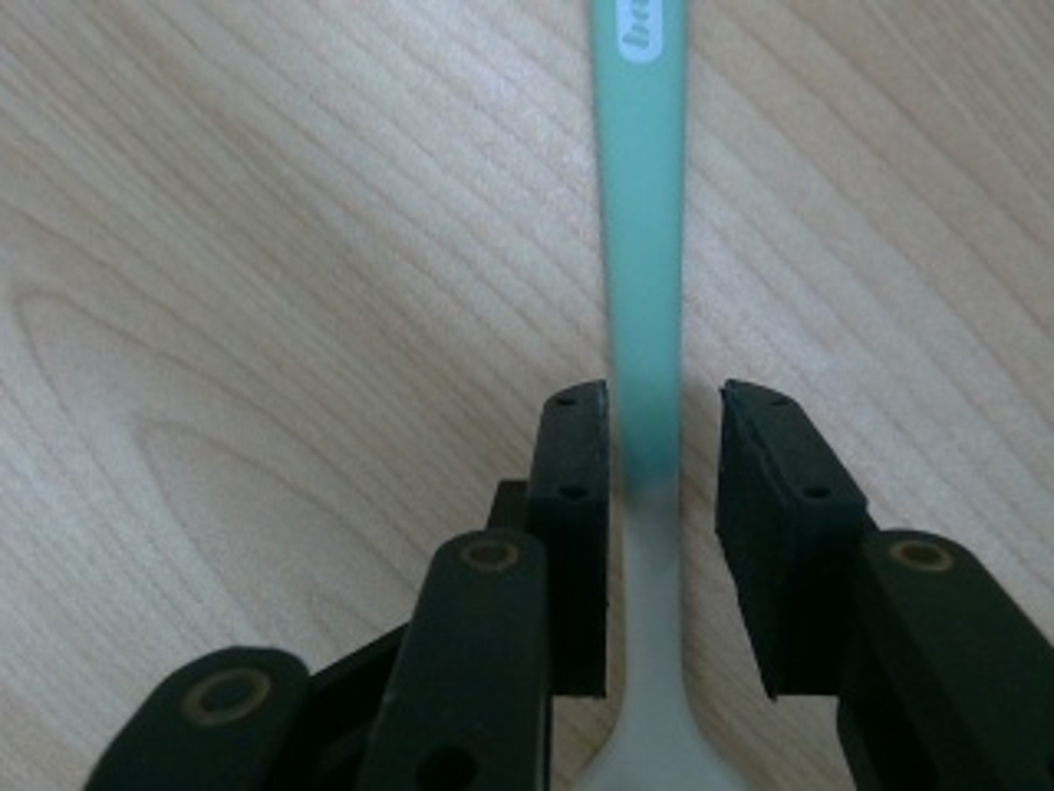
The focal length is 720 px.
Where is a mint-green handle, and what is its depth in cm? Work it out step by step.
Position in the image: (637, 41)
Edge pixels: (604, 245), (680, 245)
Size in the image = 680 − 604 = 76 px
Actual size ≈ 1.2 cm
Depth = focal length × actual size ÷ size in the image = 720 × 1.2 ÷ 76 = 11.4 cm
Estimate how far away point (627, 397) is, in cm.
10.1
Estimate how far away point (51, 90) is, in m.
0.11
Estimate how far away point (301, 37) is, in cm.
11.4
